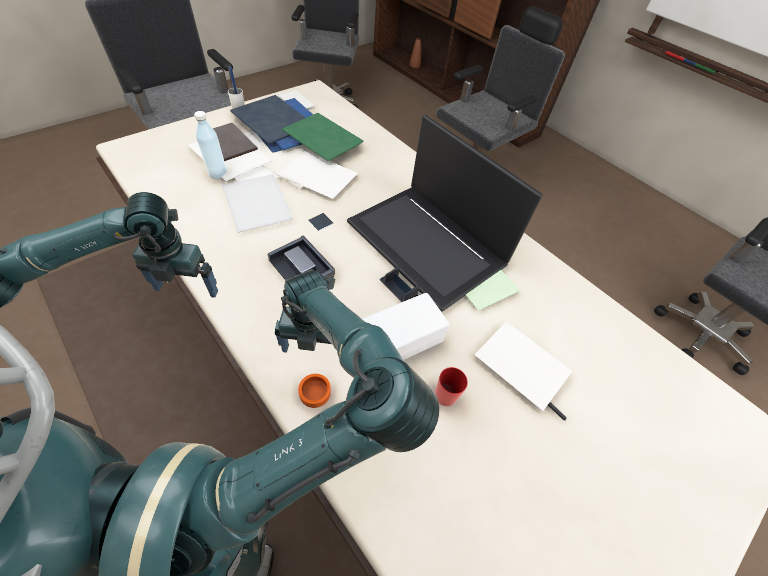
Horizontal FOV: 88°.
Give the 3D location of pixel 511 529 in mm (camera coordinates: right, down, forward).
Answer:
(278, 526, 867)

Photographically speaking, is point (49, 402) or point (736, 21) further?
point (736, 21)

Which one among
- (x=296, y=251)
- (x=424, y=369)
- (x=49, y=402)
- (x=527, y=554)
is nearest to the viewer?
(x=49, y=402)

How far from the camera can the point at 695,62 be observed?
2412mm

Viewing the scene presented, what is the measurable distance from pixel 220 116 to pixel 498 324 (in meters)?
1.458

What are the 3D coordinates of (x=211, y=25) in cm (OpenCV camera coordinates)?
(-131.3, -199.9, 302.8)

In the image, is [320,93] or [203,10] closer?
[320,93]

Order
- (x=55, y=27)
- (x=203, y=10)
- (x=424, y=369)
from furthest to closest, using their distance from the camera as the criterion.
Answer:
(x=203, y=10)
(x=55, y=27)
(x=424, y=369)

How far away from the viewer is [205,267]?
78.5 cm

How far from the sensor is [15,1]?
2306 millimetres

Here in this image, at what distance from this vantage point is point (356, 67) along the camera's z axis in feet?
12.114

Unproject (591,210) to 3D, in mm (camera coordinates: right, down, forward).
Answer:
(1417, -529, 2715)

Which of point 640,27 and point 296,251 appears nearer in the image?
point 296,251

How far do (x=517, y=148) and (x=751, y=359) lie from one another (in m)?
1.990

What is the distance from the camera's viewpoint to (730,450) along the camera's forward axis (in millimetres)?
1013

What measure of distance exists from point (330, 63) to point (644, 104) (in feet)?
7.184

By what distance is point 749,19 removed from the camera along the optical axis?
6.841ft

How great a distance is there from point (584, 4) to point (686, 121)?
3.277 feet

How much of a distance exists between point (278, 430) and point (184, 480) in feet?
1.812

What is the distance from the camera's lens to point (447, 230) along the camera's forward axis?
54.02 inches

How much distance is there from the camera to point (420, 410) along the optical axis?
0.415 metres

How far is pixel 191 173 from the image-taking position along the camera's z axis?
4.877ft

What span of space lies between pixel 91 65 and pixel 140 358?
7.358 feet
